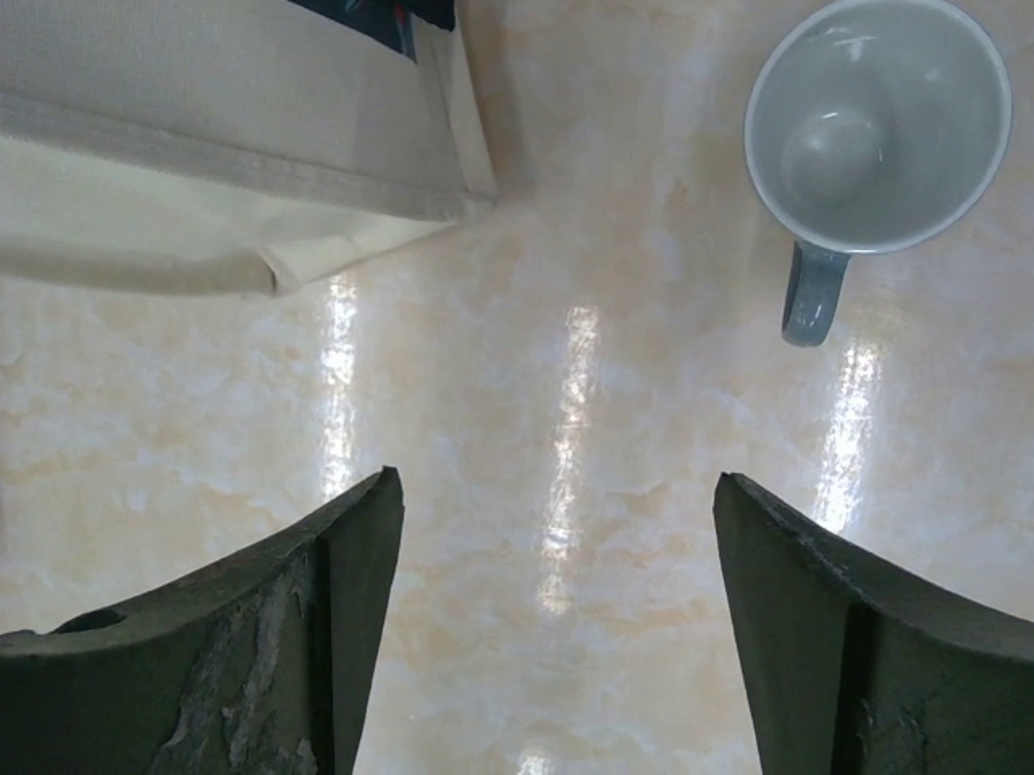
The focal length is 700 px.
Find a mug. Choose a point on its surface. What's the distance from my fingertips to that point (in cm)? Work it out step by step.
Where the fingertips would meet: at (558, 488), depth ≈ 14.9 cm
Mug: at (878, 104), depth ≈ 25.5 cm
Ahead = object depth - fingertip depth = 25.5 - 14.9 = 10.6 cm
Right of the fingertips ≈ 11.4 cm
Down from the fingertips ≈ -12.6 cm
Distance = √(ahead² + right² + down²) = √(10.6² + 11.4² + (-12.6)²) = 20.0 cm
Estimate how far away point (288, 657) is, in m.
0.089
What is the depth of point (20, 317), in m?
0.371
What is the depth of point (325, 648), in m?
0.101
